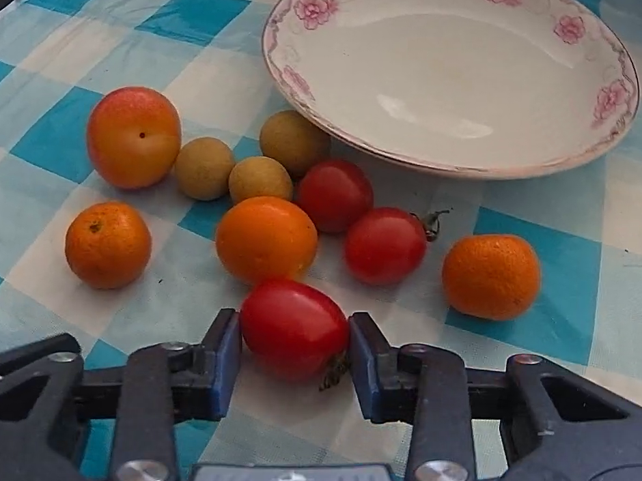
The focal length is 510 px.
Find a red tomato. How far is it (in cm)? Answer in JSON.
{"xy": [291, 323], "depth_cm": 13.0}
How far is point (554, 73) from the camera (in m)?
0.237
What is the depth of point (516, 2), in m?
0.264
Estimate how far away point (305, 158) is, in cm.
20.3
